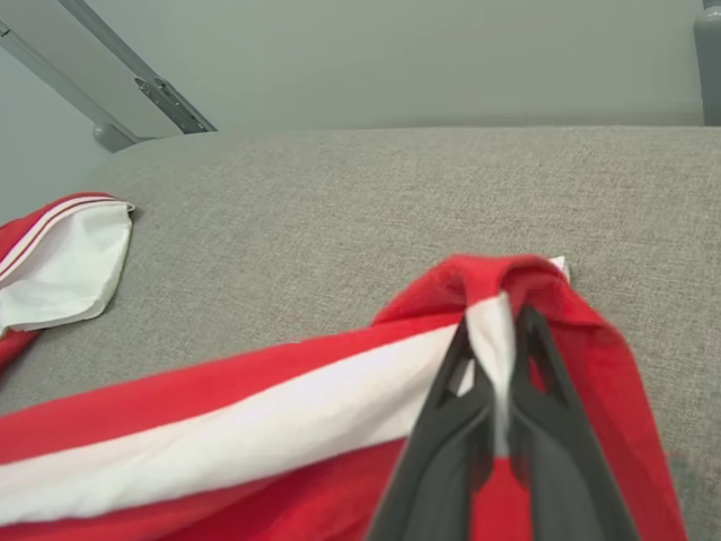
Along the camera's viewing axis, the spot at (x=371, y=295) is 0.274 m out.
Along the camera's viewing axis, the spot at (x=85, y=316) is 0.402 m out.
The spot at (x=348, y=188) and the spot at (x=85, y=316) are 0.195 m apart.
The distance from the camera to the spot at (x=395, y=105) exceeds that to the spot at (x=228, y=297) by 0.453 m.
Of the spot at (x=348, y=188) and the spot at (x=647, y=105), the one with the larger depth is the spot at (x=647, y=105).
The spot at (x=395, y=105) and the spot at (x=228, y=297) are 0.531 m apart.
